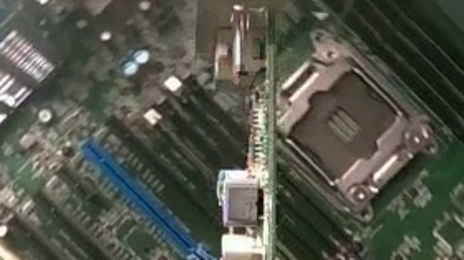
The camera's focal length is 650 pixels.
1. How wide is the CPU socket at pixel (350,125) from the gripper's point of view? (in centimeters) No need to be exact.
8 centimeters.
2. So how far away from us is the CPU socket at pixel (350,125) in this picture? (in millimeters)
388 millimeters.
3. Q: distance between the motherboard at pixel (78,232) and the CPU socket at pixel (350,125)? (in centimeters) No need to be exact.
17 centimeters.
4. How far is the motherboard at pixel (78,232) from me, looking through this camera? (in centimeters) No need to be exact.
38 centimeters.
